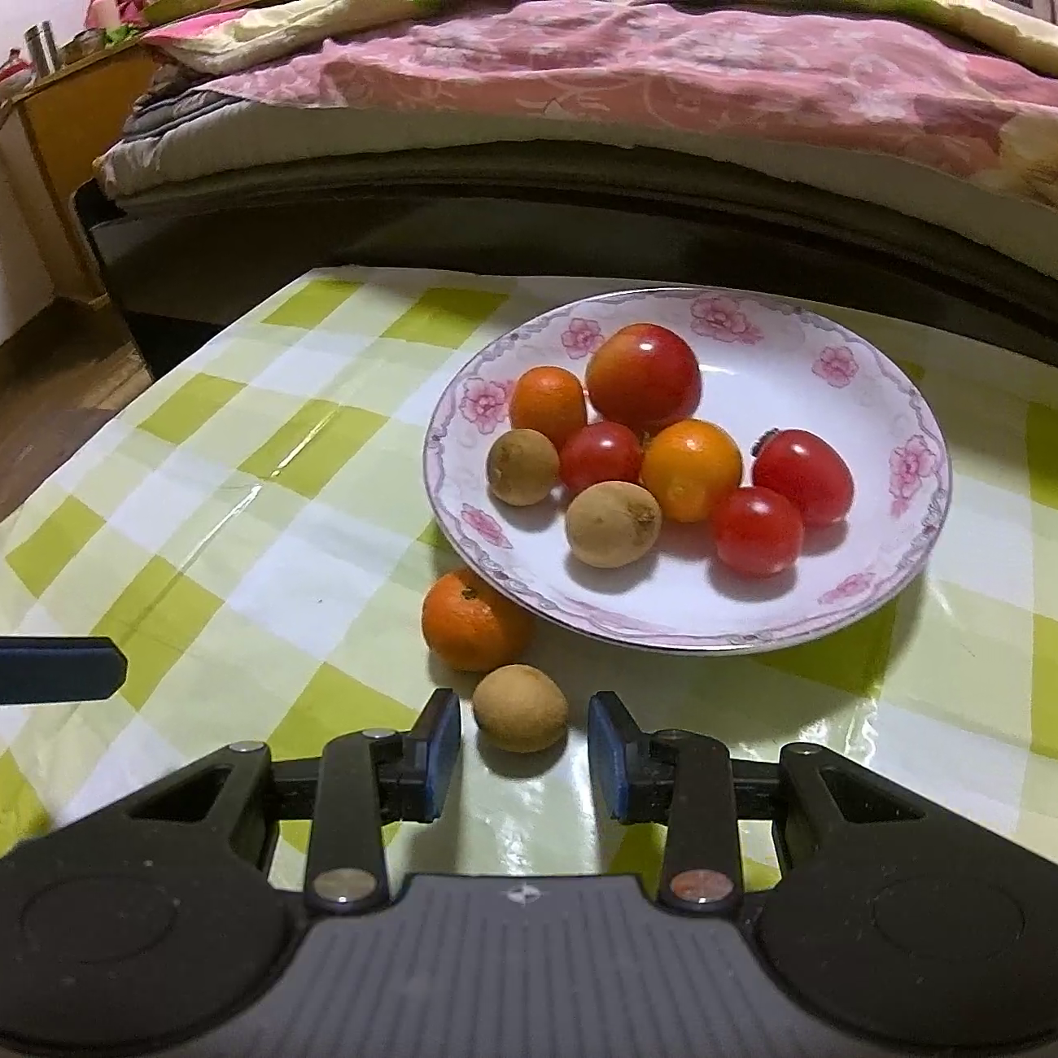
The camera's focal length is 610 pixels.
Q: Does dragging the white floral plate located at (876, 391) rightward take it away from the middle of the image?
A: Yes
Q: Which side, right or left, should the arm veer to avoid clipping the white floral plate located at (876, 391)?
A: Left
